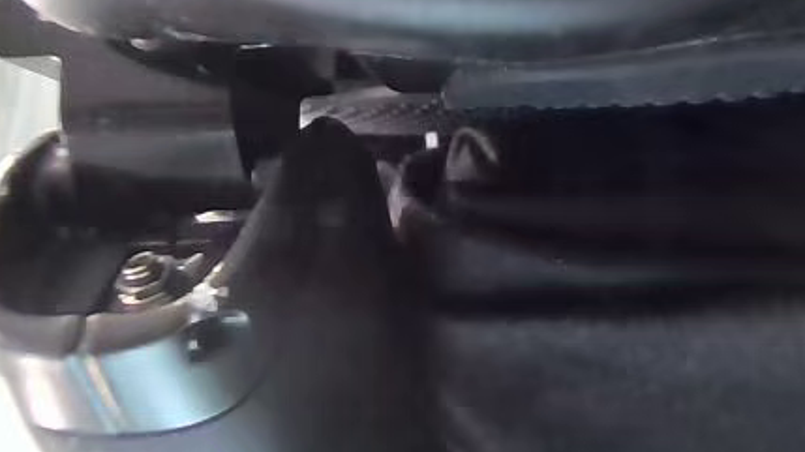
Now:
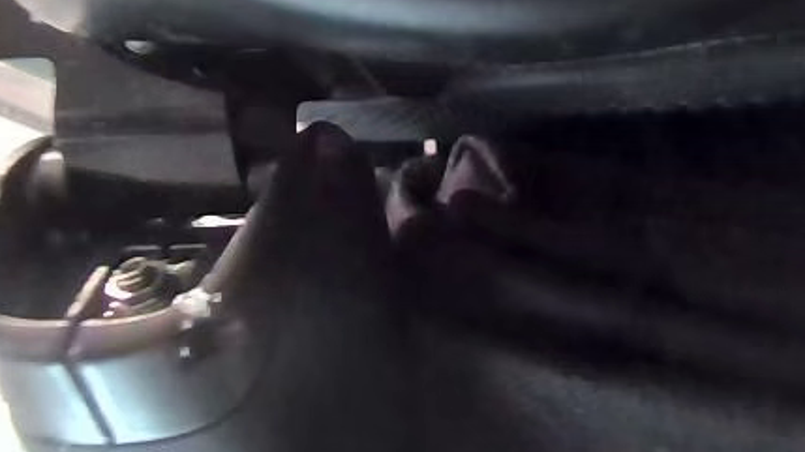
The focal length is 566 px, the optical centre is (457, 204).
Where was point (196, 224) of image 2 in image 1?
moved
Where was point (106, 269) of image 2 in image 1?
on the gripper
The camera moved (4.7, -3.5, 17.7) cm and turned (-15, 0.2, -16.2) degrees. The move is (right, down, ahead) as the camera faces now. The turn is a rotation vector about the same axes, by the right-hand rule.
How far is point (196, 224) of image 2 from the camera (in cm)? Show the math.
Same point in image 1: it moved, so can't triangulate
Estimated depth: about 6.8 cm
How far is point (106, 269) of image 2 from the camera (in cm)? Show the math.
Same point in image 1: it moves with the camera, so can't triangulate
Estimated depth: about 6.2 cm
